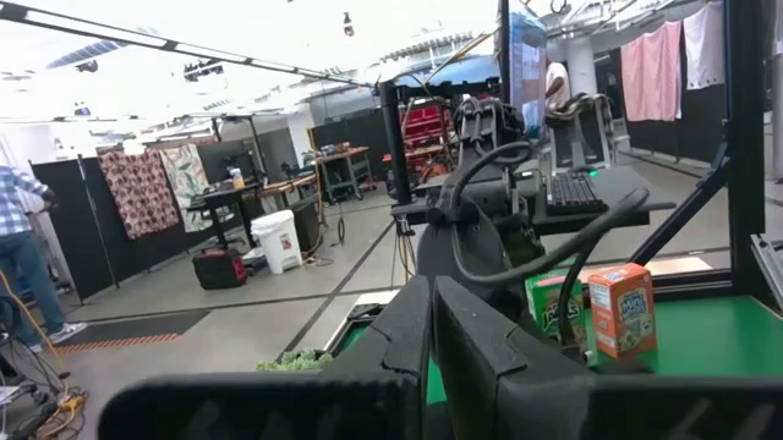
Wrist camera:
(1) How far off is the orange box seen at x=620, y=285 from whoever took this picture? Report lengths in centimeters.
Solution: around 54.9 centimeters
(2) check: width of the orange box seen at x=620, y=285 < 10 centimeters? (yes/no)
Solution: yes
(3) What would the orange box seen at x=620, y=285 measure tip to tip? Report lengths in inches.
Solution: around 5.1 inches
